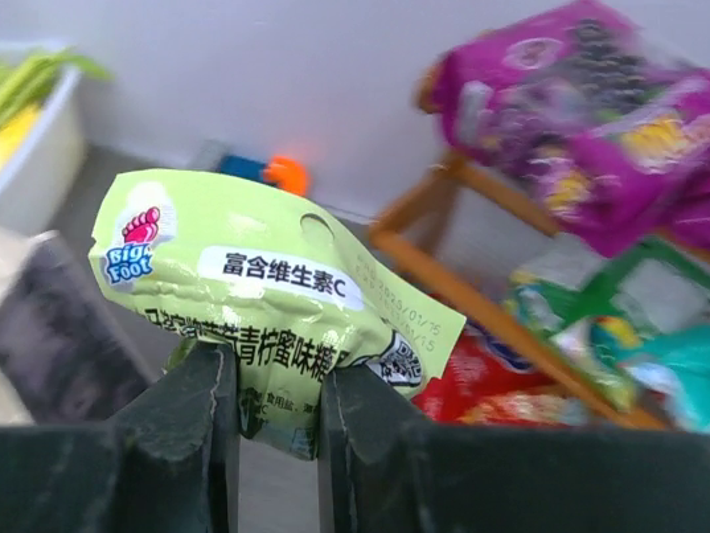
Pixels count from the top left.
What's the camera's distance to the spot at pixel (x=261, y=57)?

Measured from the camera, the spot at pixel (x=261, y=57) is 64.0 cm away.

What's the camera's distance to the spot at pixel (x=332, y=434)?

Measured from the camera, the spot at pixel (x=332, y=434) is 7.6 cm away.

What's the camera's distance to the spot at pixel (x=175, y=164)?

Measured from the camera, the spot at pixel (x=175, y=164) is 80.4 cm away.

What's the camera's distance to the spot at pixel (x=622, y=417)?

Measured from the camera, the spot at pixel (x=622, y=417) is 43.5 cm away.

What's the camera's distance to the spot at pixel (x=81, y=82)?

Measured from the camera, the spot at pixel (x=81, y=82) is 75.2 cm away.

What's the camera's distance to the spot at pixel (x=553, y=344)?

Measured from the camera, the spot at pixel (x=553, y=344) is 45.3 cm away.

